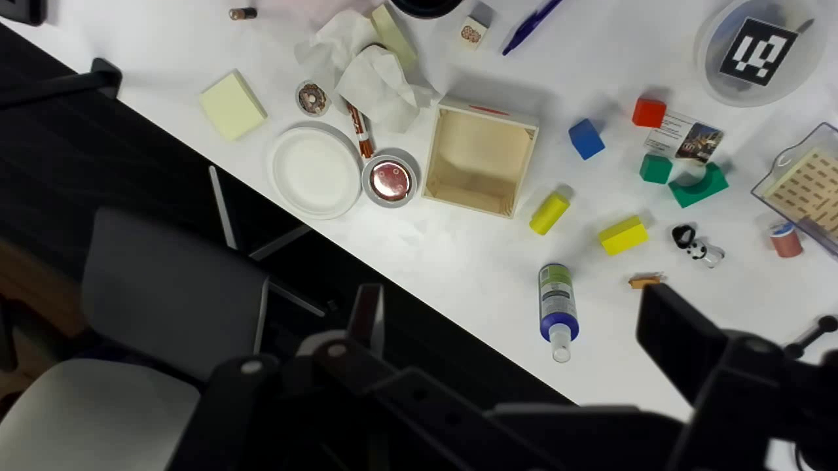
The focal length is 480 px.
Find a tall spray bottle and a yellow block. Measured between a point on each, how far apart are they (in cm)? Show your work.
Tall spray bottle: at (557, 300), depth ≈ 65.2 cm
Yellow block: at (622, 235), depth ≈ 67.8 cm
Difference across the image ≈ 13.3 cm
Depth difference = 67.8 - 65.2 = 2.6 cm
Distance = √(difference across the image² + depth difference²) = √(13.3² + 2.6²) = 13.6 cm
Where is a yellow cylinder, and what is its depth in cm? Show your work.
Location: (549, 212)
Edges: (534, 230), (562, 197)
Size in pixels = √((562 - 534)² + (230 - 197)²) = 43 px
Actual size ≈ 6.2 cm
Depth = focal length · actual size / size in pixels = 480 · 6.2 / 43 = 69.2 cm
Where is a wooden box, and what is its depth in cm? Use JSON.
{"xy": [433, 150], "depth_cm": 66.1}
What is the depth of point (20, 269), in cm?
192.0
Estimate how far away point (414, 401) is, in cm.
9.0
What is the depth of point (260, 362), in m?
0.11
